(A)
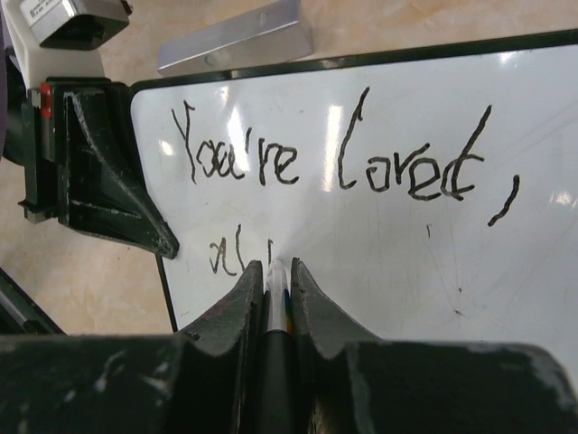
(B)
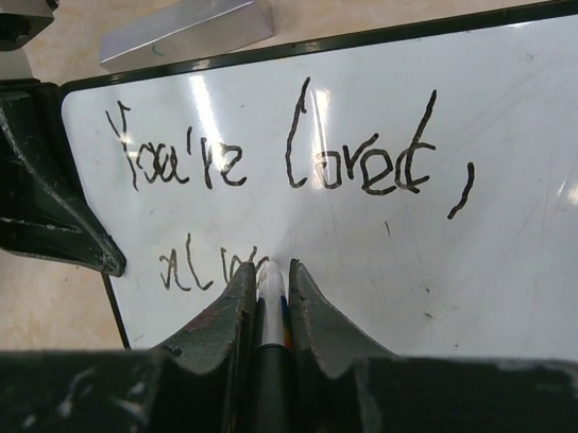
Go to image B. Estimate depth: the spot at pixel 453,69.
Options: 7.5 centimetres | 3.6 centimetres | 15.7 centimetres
15.7 centimetres
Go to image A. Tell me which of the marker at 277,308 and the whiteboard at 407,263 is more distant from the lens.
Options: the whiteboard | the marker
the whiteboard
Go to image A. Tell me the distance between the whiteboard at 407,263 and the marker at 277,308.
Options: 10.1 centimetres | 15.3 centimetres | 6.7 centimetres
10.1 centimetres
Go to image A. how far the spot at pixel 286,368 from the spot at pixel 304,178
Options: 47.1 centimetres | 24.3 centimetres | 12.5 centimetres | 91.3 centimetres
12.5 centimetres
